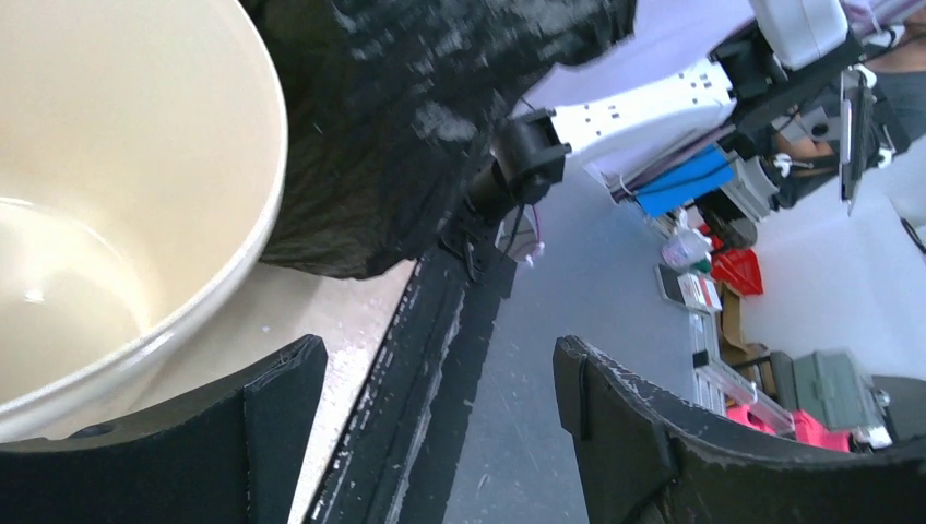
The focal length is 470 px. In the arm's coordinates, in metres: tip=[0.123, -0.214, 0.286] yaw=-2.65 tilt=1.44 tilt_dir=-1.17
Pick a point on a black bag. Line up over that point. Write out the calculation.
Black bag: at (410, 71)
Where the gripper would land: (240, 474)
Error right in the image ≈ -0.017 m (as if seen from straight overhead; perspective puts the point's pixel right of the landing spot)
Error up in the image ≈ 0.148 m
Image right, in the arm's axes = (cos(yaw), sin(yaw)) = (cos(-2.65), sin(-2.65)) = (-0.882, -0.472)
Image up, in the arm's axes = (-sin(yaw), cos(yaw)) = (0.472, -0.882)
Move = error right * image right + error up * image up = -0.017 * (-0.882, -0.472) + 0.148 * (0.472, -0.882) = (0.085, -0.123) m
New position = tip + move = (0.123, -0.214) + (0.085, -0.123) = (0.208, -0.337) m
Distance to move = sqrt(0.085^2 + (-0.123)^2) = 0.150 m
Lined up before the move (within 0.02 m)? 0.150 >= 0.02, so no
